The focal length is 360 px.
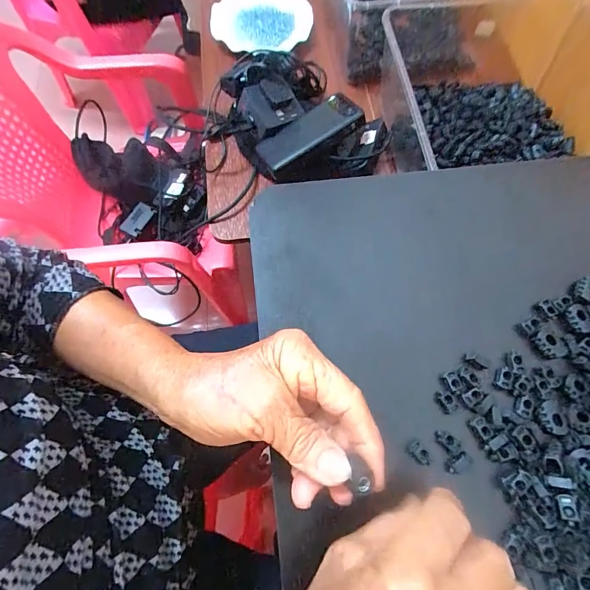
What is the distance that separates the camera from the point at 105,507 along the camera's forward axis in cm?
24.6

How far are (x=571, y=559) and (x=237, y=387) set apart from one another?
0.214 metres

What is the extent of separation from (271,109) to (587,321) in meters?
0.478

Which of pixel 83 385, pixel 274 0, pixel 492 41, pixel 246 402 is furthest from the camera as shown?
pixel 274 0

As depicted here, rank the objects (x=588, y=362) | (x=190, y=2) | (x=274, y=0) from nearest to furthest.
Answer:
(x=588, y=362), (x=274, y=0), (x=190, y=2)

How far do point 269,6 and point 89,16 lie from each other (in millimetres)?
621

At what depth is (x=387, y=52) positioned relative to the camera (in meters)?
0.602

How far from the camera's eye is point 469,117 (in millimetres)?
562

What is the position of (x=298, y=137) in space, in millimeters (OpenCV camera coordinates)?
(5, -234, 531)

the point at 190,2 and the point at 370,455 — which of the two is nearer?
the point at 370,455

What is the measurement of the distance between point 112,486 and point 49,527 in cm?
6.1

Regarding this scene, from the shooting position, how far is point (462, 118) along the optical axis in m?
0.562

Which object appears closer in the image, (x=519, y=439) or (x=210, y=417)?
(x=210, y=417)

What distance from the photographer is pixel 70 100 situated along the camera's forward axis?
4.422 feet

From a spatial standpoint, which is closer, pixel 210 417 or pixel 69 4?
pixel 210 417

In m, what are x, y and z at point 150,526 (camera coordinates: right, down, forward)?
(-0.106, 0.169, 0.267)

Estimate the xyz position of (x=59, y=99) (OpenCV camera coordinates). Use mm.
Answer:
(-790, -657, 1192)

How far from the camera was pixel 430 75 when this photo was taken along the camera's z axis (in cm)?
66.5

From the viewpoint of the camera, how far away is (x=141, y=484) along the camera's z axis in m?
0.275

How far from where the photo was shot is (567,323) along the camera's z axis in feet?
0.881

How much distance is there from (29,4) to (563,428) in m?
1.510

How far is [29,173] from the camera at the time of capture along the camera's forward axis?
0.691m

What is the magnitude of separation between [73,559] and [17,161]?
721 millimetres
